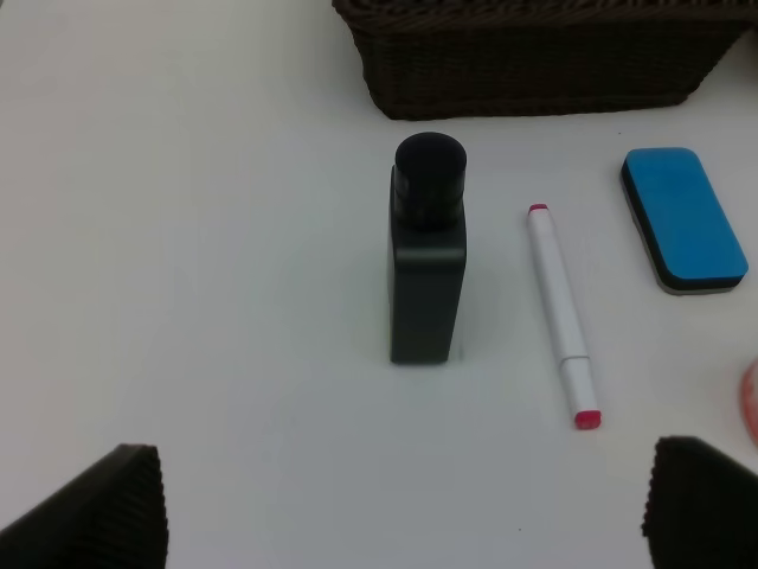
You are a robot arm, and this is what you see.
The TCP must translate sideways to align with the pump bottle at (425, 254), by 16 millimeters to the right.
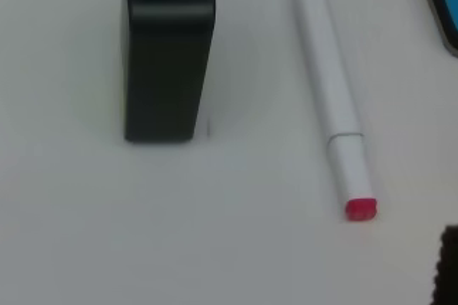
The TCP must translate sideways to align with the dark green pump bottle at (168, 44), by 17 millimeters to the right.
